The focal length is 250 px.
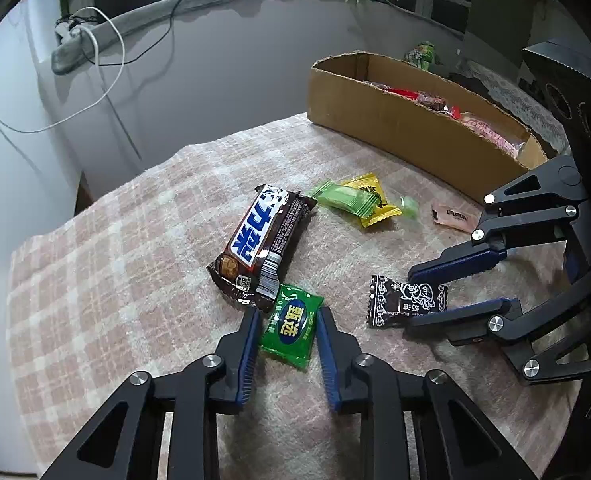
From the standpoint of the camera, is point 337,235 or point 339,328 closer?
point 339,328

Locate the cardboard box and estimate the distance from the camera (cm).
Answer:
[412,126], 16.6 cm

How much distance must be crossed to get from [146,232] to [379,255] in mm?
155

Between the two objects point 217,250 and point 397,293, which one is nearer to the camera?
point 397,293

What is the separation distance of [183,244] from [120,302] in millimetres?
56

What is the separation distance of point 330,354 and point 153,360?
0.09m

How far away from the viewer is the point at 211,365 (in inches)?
2.74

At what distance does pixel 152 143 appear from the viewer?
0.50 meters

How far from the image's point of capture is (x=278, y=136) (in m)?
0.22

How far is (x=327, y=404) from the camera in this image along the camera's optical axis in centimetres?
9.4

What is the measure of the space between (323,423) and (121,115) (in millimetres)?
636

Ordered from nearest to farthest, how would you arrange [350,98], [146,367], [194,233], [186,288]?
[146,367]
[186,288]
[194,233]
[350,98]

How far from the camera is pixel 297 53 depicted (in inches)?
20.52

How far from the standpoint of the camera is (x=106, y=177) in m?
0.48

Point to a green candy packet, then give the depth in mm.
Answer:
(292, 330), 112 mm

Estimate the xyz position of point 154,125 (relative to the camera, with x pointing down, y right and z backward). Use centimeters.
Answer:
(-28.2, -33.6, -47.4)

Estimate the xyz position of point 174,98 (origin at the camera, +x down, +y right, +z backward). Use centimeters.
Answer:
(-33.7, -27.8, -45.5)

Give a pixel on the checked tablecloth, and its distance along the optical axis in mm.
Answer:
(113,265), 132 mm

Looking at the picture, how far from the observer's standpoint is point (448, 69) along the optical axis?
68.2 cm

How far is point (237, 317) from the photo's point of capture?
12.0 cm
